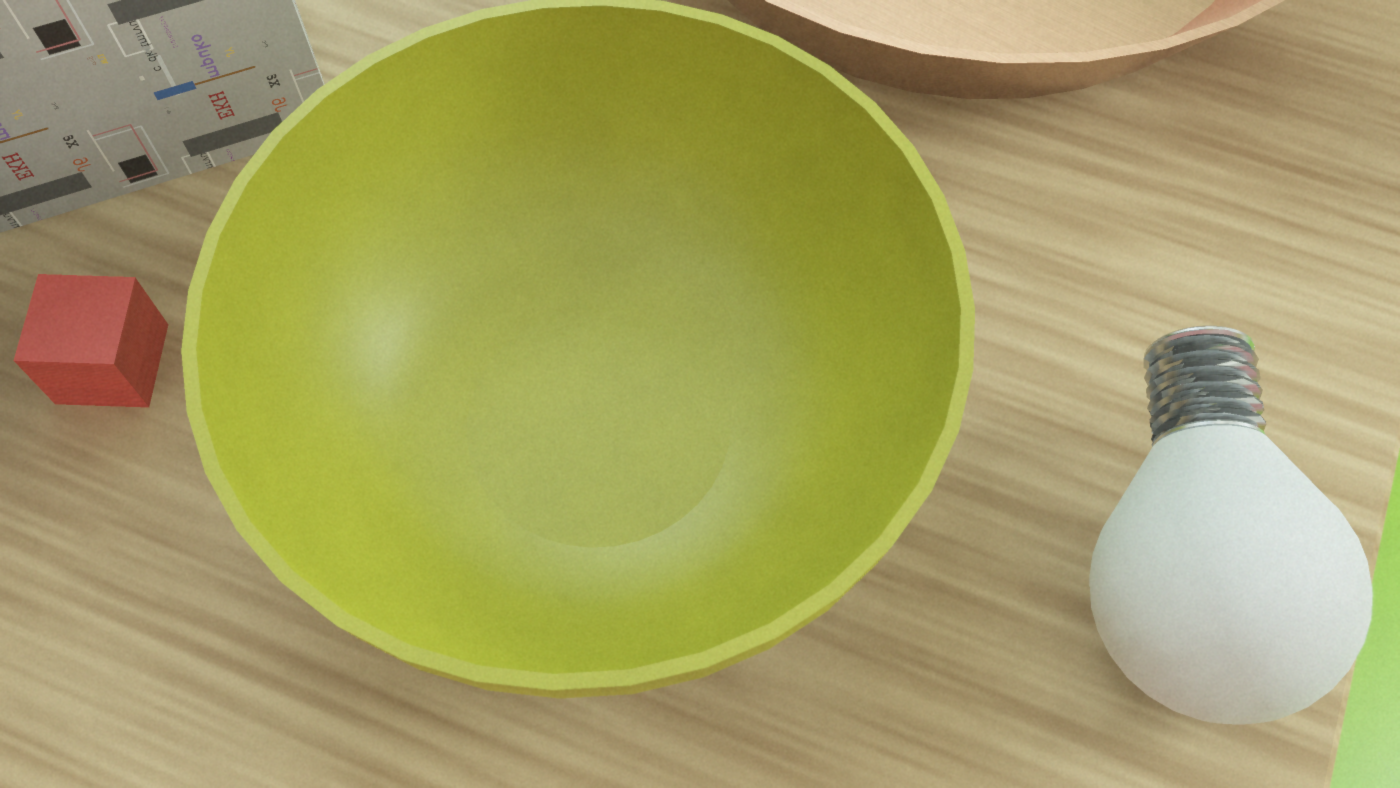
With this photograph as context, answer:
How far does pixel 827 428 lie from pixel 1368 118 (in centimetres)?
19.2

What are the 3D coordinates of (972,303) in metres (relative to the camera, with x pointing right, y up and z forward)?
(0.058, 0.019, 0.294)

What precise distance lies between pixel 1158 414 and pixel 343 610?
187mm

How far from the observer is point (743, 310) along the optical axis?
1.181ft

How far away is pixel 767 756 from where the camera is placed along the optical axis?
0.32 metres

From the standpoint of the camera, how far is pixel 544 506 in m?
0.34

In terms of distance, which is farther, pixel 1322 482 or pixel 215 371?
pixel 1322 482

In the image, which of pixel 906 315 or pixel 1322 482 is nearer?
pixel 906 315

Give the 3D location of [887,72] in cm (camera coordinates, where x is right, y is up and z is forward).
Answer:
(5.2, 8.9, 38.4)

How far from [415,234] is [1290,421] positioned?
22.8 centimetres

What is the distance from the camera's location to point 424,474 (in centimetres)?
34.1

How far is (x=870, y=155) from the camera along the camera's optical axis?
0.32 meters

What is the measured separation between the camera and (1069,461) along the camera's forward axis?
350 mm

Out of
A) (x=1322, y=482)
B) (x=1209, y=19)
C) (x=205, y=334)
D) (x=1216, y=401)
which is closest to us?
(x=205, y=334)

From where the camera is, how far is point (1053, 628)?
13.04 inches

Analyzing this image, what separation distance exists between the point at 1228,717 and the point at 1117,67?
0.568 feet

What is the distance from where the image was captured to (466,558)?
1.081 ft
